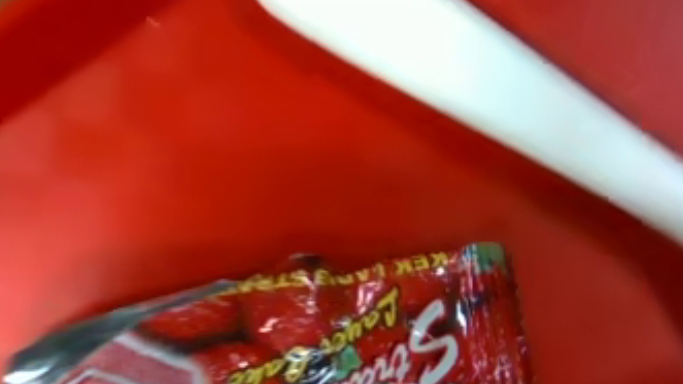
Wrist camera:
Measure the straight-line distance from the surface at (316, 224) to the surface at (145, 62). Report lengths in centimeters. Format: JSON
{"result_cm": 4.8}

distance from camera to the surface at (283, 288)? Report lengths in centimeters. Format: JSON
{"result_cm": 12.6}

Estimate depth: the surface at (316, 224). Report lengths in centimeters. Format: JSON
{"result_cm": 13.7}

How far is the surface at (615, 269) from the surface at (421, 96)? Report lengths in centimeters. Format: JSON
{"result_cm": 5.3}

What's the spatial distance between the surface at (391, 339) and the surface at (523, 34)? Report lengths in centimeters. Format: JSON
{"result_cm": 6.5}

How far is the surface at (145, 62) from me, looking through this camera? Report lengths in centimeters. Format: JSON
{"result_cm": 13.4}

